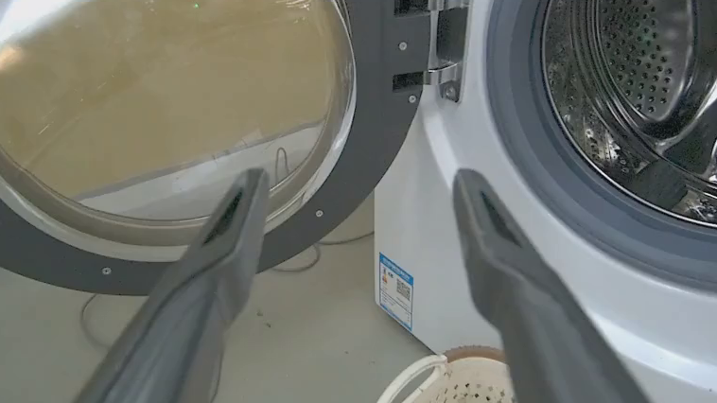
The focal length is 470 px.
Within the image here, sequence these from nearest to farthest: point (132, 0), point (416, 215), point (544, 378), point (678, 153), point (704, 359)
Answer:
point (544, 378) < point (132, 0) < point (704, 359) < point (416, 215) < point (678, 153)

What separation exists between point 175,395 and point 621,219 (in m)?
0.450

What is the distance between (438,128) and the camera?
0.522m

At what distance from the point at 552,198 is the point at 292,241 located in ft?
0.866

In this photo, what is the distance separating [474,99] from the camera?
0.476 m

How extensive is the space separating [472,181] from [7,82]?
366 millimetres

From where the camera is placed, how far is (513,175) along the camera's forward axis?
479 mm

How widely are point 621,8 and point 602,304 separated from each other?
47.6cm

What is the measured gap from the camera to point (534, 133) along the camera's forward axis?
1.508ft

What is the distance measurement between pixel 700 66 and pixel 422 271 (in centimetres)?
47.7

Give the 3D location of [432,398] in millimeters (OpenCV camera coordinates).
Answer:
(83, 221, 543)

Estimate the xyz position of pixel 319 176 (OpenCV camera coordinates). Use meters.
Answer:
(-0.036, -0.023, 0.421)

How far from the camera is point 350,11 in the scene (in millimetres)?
389

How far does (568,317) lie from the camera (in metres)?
0.072

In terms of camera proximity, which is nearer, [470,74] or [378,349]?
[470,74]

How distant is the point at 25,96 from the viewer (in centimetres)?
33.0

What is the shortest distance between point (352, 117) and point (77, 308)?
2.211 ft

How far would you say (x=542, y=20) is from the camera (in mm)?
425

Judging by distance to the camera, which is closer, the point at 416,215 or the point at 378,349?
the point at 416,215

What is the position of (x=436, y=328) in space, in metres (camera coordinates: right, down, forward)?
(0.107, 0.174, 0.658)

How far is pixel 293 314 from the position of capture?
80.2cm

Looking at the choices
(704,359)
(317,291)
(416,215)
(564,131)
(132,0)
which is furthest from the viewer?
(317,291)
